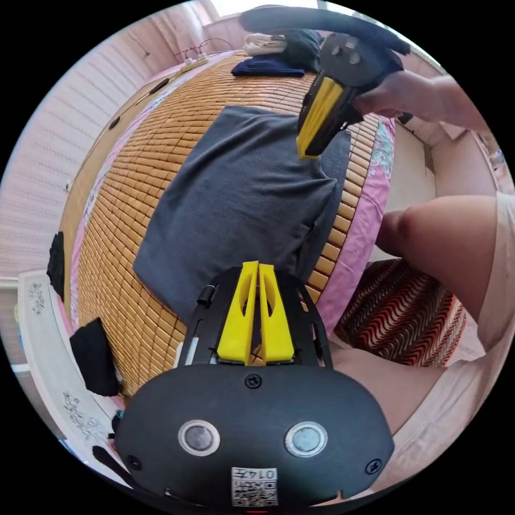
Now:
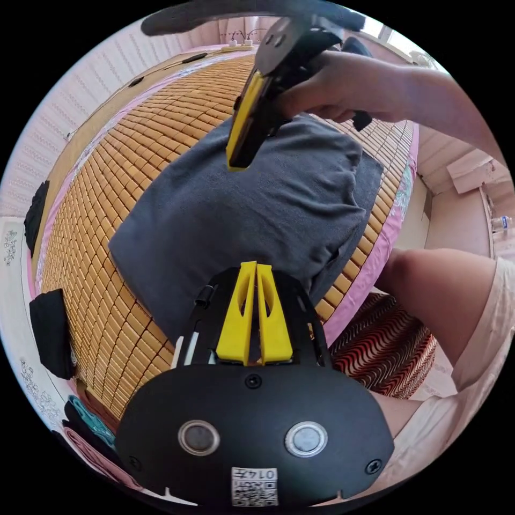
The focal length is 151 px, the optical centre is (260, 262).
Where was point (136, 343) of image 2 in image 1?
[169, 343]
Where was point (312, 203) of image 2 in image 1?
[284, 187]
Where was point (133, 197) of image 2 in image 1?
[143, 225]
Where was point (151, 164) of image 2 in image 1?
[150, 195]
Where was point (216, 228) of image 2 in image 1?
[210, 232]
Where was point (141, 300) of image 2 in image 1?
[166, 304]
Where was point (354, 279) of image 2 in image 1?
[343, 245]
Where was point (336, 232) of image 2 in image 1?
[310, 207]
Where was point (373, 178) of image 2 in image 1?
[341, 146]
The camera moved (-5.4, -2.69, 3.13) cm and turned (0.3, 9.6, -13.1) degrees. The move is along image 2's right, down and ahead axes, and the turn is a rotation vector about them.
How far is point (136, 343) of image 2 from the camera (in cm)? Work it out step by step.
Same point in image 1: (169, 343)
Lens distortion: too large to triangulate
Depth by eye ≈ 20.3 cm
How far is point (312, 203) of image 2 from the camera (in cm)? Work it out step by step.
Same point in image 1: (284, 187)
Lens distortion: too large to triangulate
Depth by eye ≈ 22.1 cm
